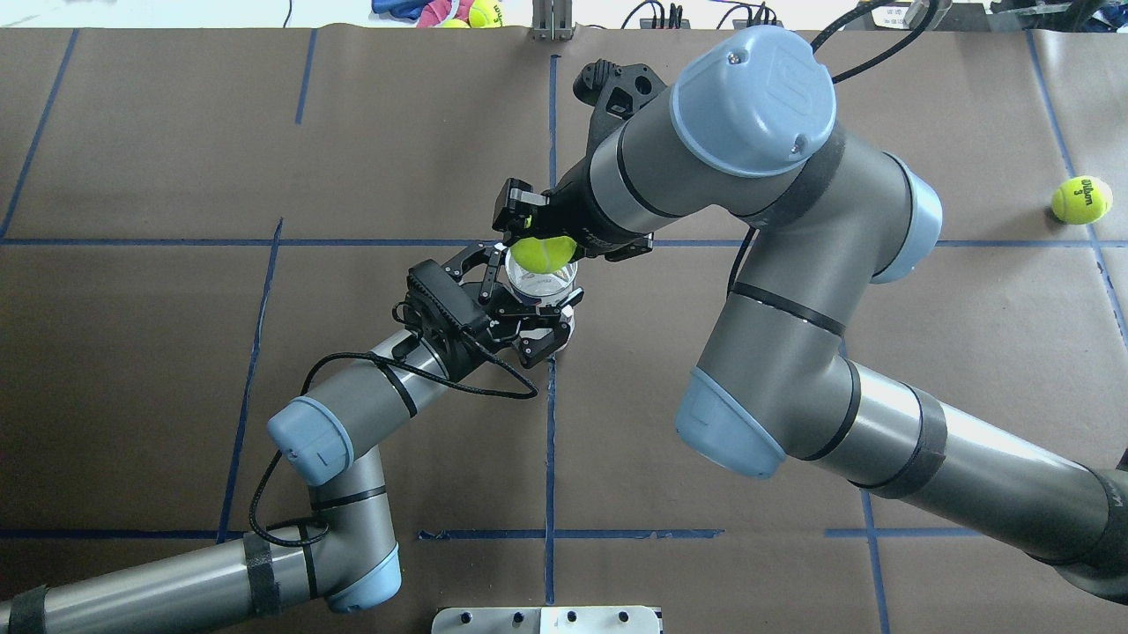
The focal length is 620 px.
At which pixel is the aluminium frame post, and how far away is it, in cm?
(552, 19), 99.2 cm
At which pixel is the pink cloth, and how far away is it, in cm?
(434, 13), 116.3 cm
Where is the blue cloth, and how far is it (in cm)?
(412, 10), 116.7 cm
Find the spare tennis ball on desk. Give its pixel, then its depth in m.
(483, 13), 1.114 m
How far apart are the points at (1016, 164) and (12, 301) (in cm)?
147.8
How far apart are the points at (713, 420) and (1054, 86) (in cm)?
104.4
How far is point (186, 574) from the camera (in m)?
0.543
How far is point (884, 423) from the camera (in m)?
0.386
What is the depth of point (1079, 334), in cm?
85.7
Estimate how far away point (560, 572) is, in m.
0.739
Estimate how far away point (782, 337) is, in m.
0.371
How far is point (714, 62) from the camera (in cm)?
31.3
